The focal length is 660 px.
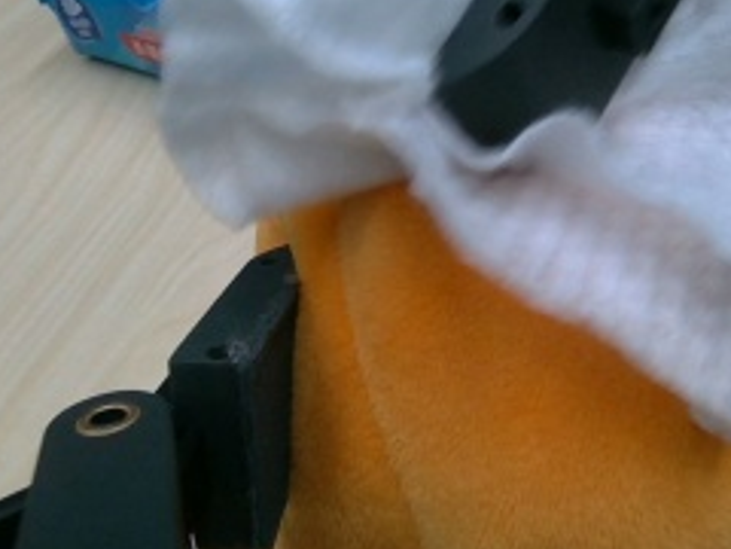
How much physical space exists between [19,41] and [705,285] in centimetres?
42.4

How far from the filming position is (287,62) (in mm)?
63

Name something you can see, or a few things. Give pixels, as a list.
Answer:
- orange plush toy (513, 410)

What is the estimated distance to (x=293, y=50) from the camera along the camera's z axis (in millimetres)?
61

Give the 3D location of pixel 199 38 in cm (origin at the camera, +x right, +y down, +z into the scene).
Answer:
(-1.5, -2.2, 6.3)

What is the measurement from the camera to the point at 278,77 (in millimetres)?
65

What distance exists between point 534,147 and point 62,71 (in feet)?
1.165

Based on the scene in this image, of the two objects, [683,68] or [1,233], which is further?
[1,233]

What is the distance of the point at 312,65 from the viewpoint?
6.3cm

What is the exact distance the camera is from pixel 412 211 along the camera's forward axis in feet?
0.315

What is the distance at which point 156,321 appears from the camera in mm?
239

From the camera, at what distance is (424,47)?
0.216ft

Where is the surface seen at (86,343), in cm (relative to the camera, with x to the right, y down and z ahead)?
(-9.3, 2.3, 24.0)

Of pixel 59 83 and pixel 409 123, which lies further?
pixel 59 83

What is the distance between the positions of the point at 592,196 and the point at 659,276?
0.042 feet

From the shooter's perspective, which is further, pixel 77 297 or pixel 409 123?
pixel 77 297

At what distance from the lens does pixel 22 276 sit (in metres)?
0.269
